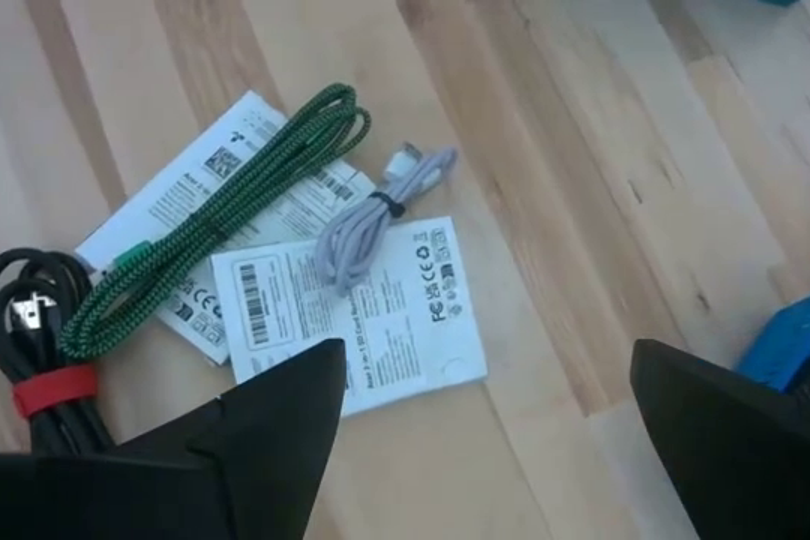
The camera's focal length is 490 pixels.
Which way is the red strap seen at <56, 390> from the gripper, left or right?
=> Left, no doubt.
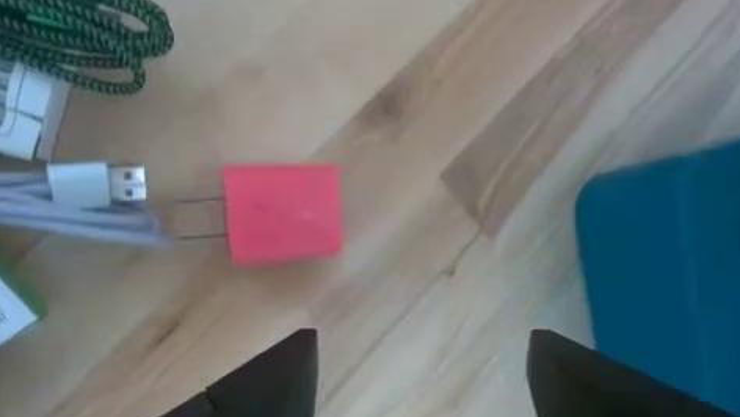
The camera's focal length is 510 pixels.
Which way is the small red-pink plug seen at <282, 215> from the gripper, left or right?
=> Left, no doubt.
